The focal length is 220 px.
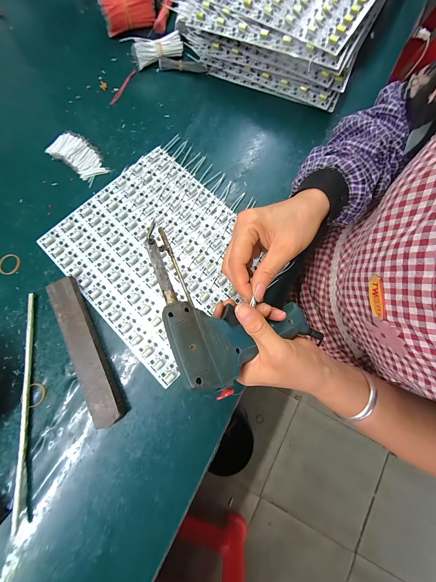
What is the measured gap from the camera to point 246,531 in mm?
795

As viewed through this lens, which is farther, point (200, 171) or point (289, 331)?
point (200, 171)

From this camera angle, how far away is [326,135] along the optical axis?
1.187 feet

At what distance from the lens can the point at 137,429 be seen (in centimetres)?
27.3

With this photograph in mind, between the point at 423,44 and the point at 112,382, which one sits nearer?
the point at 112,382

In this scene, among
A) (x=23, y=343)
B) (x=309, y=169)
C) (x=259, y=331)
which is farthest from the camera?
(x=23, y=343)

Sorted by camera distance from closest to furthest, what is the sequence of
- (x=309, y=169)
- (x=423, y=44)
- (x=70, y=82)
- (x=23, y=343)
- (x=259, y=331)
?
(x=259, y=331) < (x=309, y=169) < (x=23, y=343) < (x=70, y=82) < (x=423, y=44)

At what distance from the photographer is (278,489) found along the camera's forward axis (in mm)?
875

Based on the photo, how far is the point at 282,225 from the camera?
210 millimetres

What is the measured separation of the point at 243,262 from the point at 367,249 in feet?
0.433

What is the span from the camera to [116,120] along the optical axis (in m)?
0.378

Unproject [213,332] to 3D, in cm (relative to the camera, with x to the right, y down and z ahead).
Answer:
(-0.5, 3.9, 20.7)

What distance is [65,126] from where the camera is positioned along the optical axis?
0.370 m

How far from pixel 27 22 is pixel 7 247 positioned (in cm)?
48.9

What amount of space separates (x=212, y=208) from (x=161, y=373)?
24.9 centimetres

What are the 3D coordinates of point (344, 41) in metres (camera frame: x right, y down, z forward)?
(0.179, -0.353, 0.308)

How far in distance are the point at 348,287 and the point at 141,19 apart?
61.1cm

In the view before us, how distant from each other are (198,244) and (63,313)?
205 mm

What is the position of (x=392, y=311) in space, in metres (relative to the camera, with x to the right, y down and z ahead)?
(0.156, 0.018, 0.195)

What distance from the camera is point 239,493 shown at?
0.860m

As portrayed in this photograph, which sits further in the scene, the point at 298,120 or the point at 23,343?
the point at 298,120

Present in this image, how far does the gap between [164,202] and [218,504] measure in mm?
1054

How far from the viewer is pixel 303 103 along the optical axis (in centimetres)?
37.4
